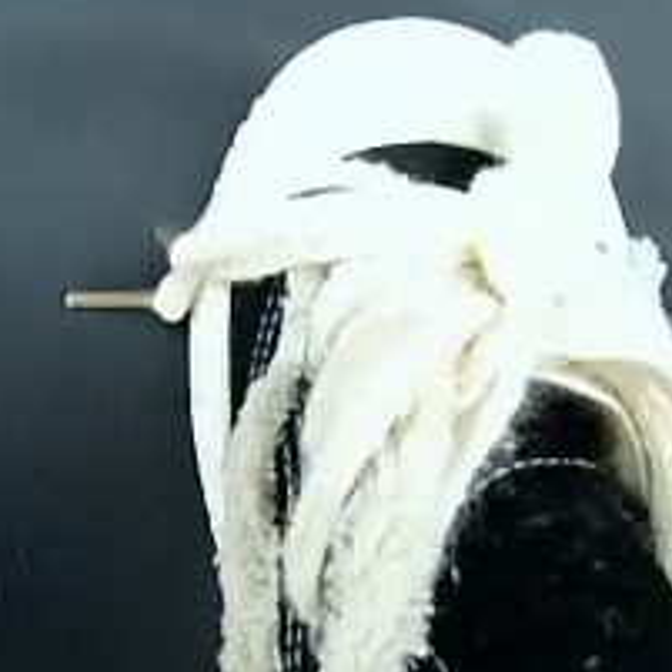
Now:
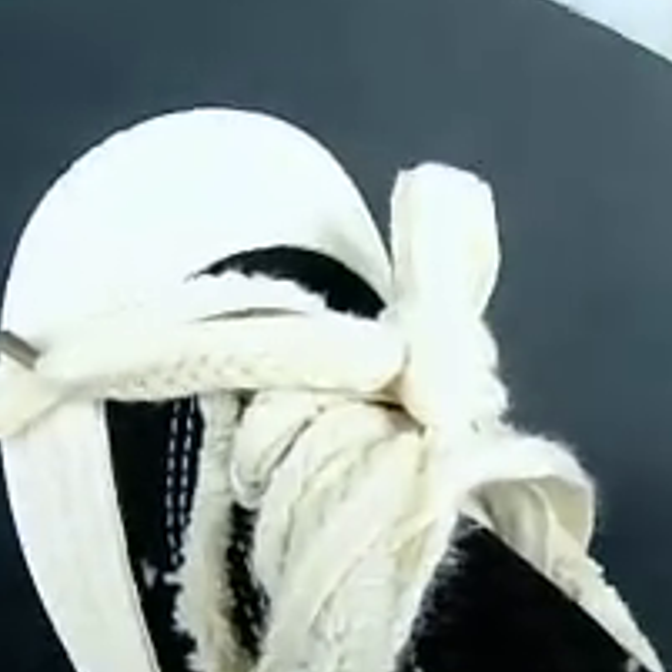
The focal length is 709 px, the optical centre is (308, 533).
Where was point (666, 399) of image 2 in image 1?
out of view
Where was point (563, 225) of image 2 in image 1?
out of view
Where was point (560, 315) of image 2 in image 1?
out of view
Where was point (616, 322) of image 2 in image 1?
out of view
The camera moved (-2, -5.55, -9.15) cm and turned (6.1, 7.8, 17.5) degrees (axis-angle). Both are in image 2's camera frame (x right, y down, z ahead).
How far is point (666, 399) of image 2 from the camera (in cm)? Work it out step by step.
Same point in image 1: out of view, so can't triangulate
Depth by eye: about 32.6 cm
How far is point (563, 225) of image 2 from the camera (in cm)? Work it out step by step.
Same point in image 1: out of view, so can't triangulate
Depth by eye: about 32.5 cm
